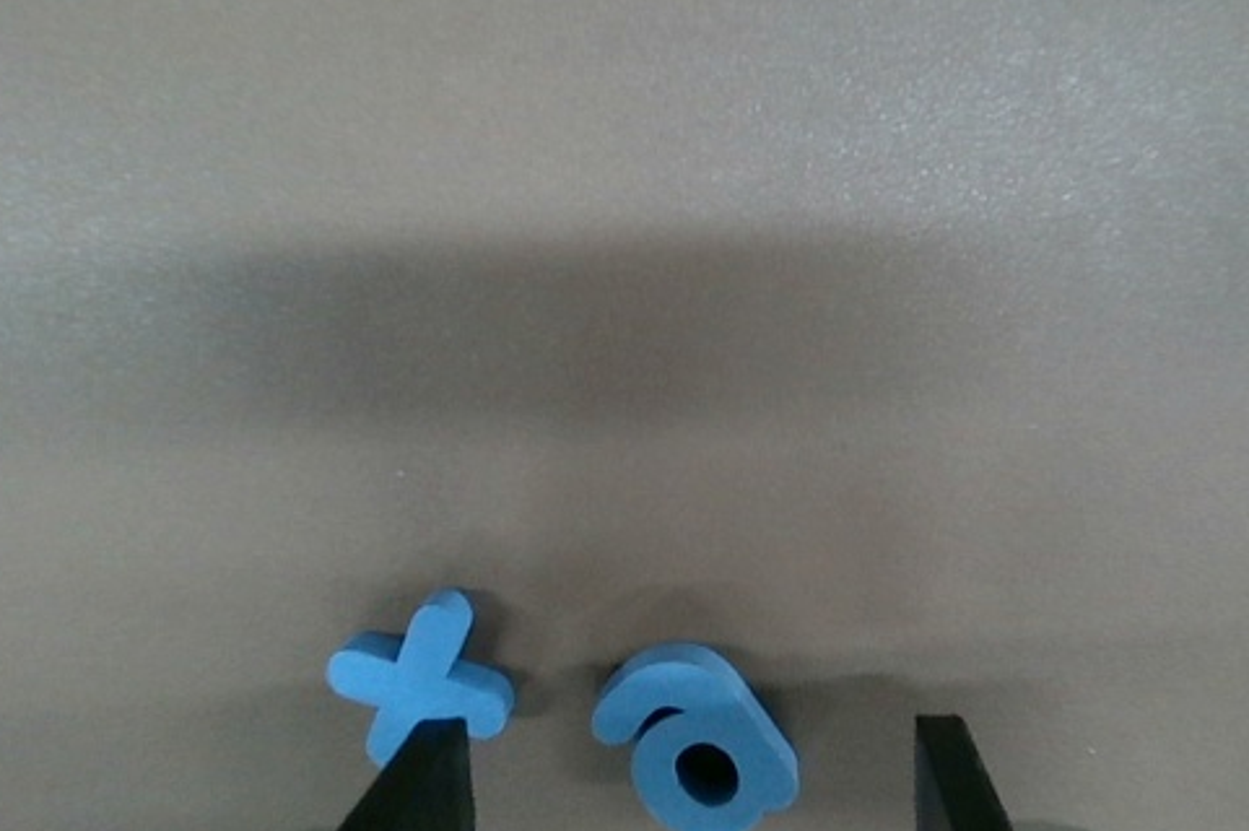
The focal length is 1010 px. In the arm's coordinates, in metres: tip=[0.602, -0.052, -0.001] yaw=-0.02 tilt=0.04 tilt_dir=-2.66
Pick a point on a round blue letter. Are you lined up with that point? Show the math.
Round blue letter: at (694, 741)
Going straight down, the gripper lands at: (690, 756)
Error right in the picture ~ 0.001 m
Error up in the picture ~ 0.003 m
Picture right, in the arm's axes = (cos(yaw), sin(yaw)) = (cos(-0.02), sin(-0.02)) = (1.000, -0.020)
Picture up, in the arm's axes = (-sin(yaw), cos(yaw)) = (0.020, 1.000)
Move = error right * picture right + error up * picture up = 0.001 * (1.000, -0.020) + 0.003 * (0.020, 1.000) = (0.001, 0.003) m
Target = tip + move = (0.602, -0.052) + (0.001, 0.003) = (0.603, -0.049) m
Distance to move = sqrt(0.001**2 + 0.003**2) = 0.003 m
Lined up (within 0.02 m)? 0.003 < 0.02, so yes
